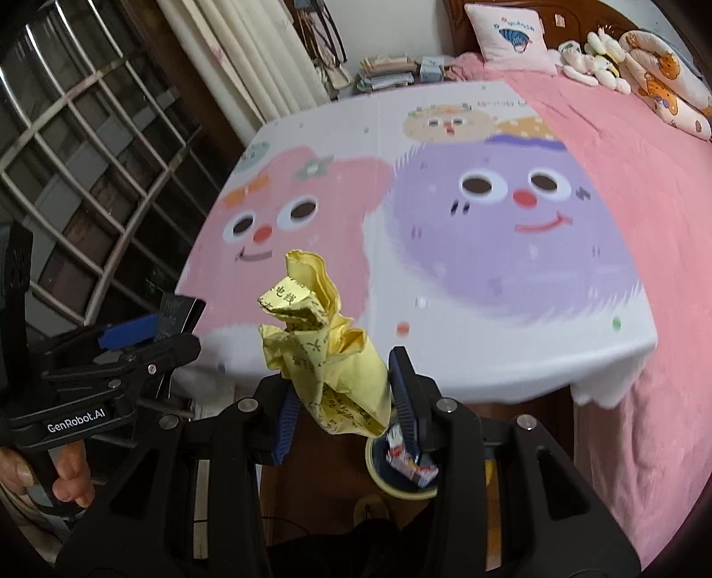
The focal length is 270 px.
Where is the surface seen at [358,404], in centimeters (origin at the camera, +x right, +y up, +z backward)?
(0.3, -4.6, -9.2)

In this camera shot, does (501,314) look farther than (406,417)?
Yes

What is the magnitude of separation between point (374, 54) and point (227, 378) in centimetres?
159.2

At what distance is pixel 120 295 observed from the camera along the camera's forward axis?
20.50 inches

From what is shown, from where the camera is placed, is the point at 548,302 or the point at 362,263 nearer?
the point at 548,302

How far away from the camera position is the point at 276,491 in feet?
2.383

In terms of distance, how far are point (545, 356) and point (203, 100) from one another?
1.052m

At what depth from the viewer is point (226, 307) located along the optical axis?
13.41 inches

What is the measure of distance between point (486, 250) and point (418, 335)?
120 mm

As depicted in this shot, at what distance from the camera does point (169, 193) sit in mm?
659

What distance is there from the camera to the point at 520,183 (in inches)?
11.81

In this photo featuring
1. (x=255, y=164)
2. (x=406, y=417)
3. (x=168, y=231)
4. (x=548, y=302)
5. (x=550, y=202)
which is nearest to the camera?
(x=406, y=417)

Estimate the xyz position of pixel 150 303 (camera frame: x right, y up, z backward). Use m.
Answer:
(-0.557, -0.071, -0.610)

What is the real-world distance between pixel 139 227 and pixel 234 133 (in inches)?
18.00

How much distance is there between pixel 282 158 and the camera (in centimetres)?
51.5

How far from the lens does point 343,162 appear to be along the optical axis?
17.18 inches

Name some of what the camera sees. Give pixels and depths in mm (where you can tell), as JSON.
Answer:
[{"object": "yellow-rimmed bin", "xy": [378, 482], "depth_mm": 536}, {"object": "card", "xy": [177, 313]}, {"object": "crumpled yellow printed paper", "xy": [329, 351], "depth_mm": 88}]

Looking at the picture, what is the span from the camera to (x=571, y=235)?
239 mm
